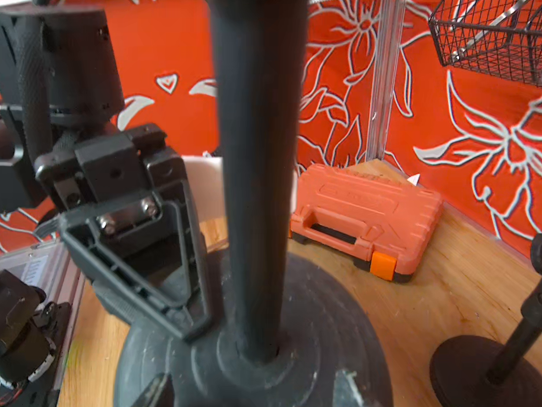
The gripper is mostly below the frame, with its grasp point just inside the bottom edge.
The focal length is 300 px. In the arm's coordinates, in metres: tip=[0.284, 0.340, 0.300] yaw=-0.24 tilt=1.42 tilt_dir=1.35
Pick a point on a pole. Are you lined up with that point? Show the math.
Pole: at (253, 168)
Spot straight below the gripper: (257, 388)
Gap right in the image ~ 0.006 m
Gap up in the image ~ 0.002 m
Image right, in the arm's axes = (cos(yaw), sin(yaw)) = (cos(-0.24), sin(-0.24)) = (0.971, -0.238)
Image up, in the arm's axes = (-sin(yaw), cos(yaw)) = (0.238, 0.971)
Move = gap right * image right + gap up * image up = 0.006 * (0.971, -0.238) + 0.002 * (0.238, 0.971) = (0.006, 0.001) m
New position = tip + move = (0.284, 0.340) + (0.006, 0.001) = (0.290, 0.341) m
Distance to move = sqrt(0.006**2 + 0.001**2) = 0.006 m
Lined up (within 0.02 m)? 0.006 < 0.02, so yes
